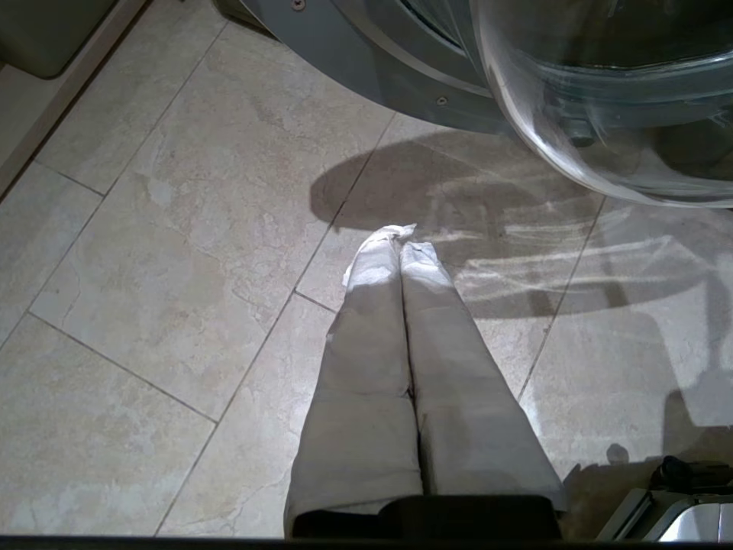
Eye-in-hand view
Question: Now determine: pixel <135, 309> or pixel <211, 40>, which is farther from the camera?
Answer: Pixel <211, 40>.

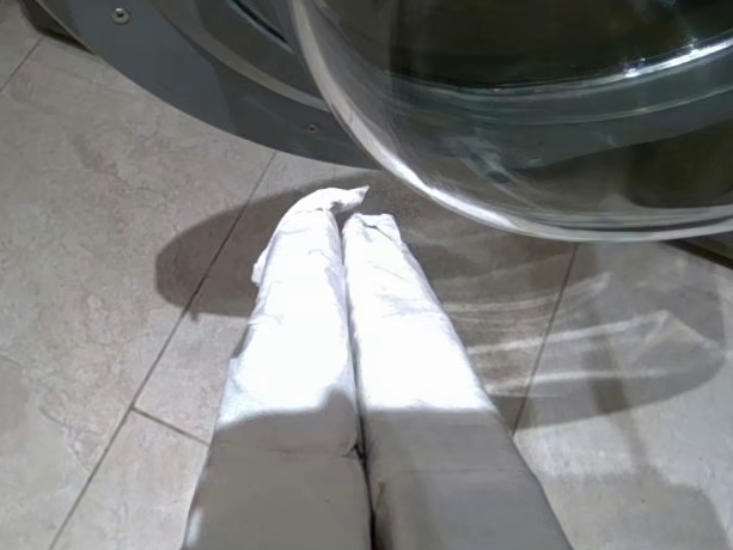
Question: Now determine: pixel <506, 306> or pixel <73, 518>, which is farther from the camera?
Answer: Pixel <506, 306>.

